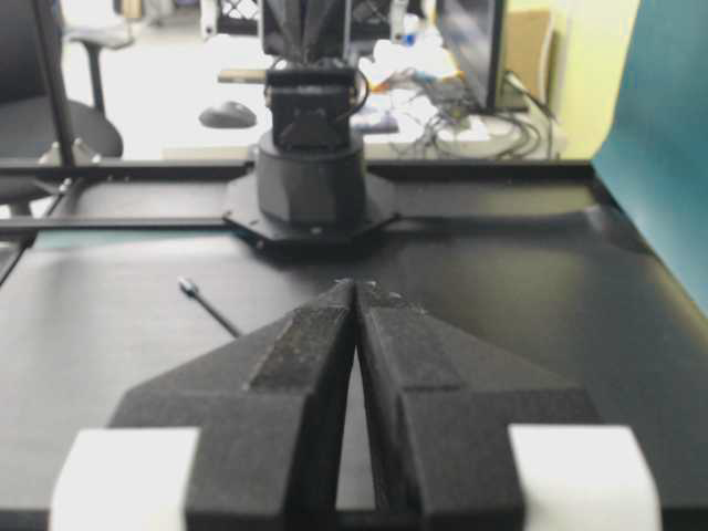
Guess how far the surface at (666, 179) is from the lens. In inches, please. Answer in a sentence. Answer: Its depth is about 26.3 inches.
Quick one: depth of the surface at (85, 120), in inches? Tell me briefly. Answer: Around 57.1 inches.
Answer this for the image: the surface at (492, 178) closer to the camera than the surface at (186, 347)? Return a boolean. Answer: False
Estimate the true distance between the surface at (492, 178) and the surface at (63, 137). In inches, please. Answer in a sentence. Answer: It comes to 19.5 inches.
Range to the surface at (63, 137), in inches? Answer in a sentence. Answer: Its depth is about 32.2 inches.
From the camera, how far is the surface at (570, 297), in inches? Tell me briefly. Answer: Roughly 24.8 inches from the viewpoint.
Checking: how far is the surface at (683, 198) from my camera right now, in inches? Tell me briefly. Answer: Roughly 25.3 inches from the viewpoint.
